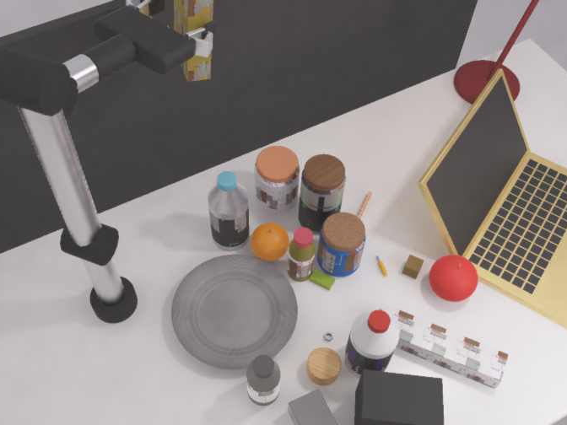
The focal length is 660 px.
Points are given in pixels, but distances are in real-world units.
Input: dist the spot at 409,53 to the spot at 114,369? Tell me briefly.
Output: Around 102.1 cm, point to point.
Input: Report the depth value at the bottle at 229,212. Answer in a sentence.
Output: It's 104.2 cm away.
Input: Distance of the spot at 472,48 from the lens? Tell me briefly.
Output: Estimated at 260.4 cm.
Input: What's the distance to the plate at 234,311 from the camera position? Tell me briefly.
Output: Around 107.1 cm.
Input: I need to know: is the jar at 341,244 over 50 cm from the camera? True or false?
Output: True
